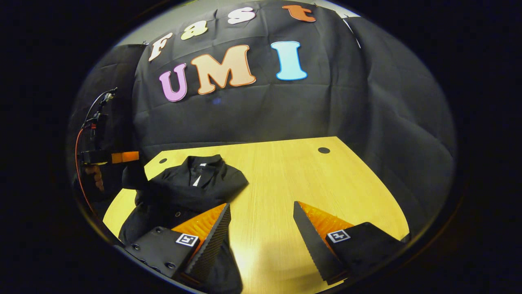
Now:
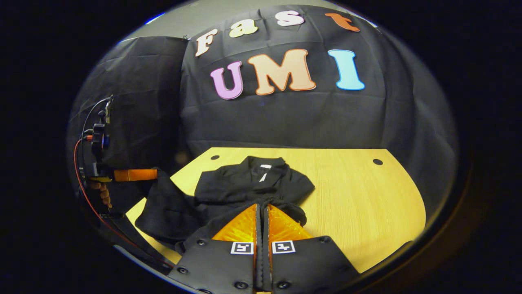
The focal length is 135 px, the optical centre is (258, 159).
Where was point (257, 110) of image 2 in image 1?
[202, 109]
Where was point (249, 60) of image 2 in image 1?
[192, 61]
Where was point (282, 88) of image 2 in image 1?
[222, 85]
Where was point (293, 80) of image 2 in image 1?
[233, 76]
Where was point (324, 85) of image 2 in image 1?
[265, 78]
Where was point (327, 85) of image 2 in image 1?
[267, 78]
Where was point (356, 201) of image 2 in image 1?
[295, 193]
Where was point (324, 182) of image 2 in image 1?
[259, 176]
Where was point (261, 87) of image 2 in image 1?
[203, 86]
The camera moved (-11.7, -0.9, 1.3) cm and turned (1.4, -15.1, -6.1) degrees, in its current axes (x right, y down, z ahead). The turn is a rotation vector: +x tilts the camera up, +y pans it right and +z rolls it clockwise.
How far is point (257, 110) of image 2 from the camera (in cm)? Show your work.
Match in image 1: (202, 109)
Lens distortion: too large to triangulate
Depth by eye ≈ 79.7 cm
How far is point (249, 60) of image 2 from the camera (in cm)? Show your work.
Match in image 1: (192, 61)
Lens distortion: too large to triangulate
Depth by eye ≈ 63.2 cm
